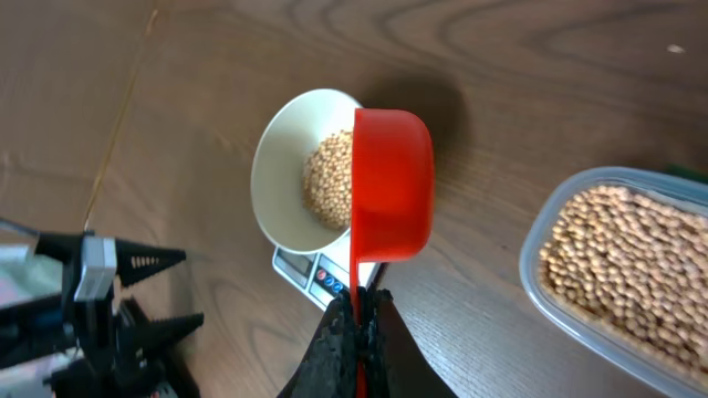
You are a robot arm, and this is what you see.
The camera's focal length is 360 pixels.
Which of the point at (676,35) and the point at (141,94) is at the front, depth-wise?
point at (676,35)
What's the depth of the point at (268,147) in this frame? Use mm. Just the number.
412
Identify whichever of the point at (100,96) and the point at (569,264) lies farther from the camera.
point at (100,96)
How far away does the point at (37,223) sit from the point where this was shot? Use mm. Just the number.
887
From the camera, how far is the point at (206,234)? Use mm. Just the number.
623
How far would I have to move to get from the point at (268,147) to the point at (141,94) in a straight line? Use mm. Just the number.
651
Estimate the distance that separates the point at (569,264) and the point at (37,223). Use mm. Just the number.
1132
